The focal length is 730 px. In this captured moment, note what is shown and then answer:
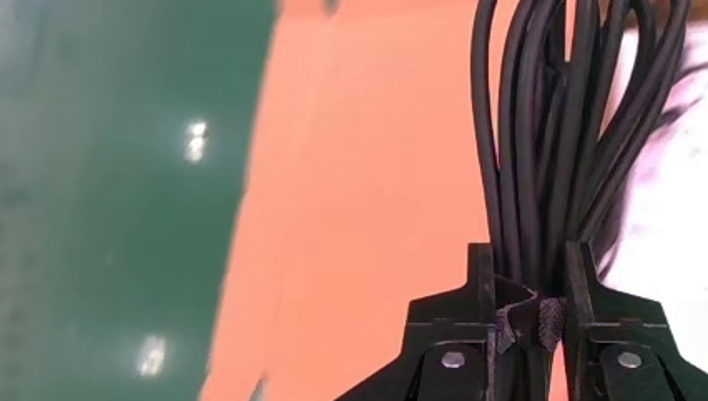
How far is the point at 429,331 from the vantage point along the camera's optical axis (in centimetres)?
13.1

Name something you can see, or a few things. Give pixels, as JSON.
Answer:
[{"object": "cable", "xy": [579, 64]}]

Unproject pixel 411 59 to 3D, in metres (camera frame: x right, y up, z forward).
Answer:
(0.034, 0.080, 0.420)

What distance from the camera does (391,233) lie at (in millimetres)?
400

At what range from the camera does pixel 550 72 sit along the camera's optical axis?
160mm

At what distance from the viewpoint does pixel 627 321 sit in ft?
0.420

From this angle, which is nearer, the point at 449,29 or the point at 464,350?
the point at 464,350

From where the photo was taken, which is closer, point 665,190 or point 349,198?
point 665,190

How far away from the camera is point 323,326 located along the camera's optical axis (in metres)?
0.430

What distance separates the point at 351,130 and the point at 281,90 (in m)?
0.086

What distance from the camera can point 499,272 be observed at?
0.162m

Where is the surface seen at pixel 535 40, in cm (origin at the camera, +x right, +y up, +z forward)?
(4.0, 3.5, 15.7)

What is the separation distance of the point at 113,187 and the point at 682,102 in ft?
1.943

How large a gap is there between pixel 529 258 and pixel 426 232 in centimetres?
22.5

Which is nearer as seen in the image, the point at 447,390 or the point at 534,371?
the point at 447,390

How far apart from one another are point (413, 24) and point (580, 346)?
0.326 metres

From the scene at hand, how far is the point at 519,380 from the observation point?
0.495ft

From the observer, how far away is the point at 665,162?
323mm
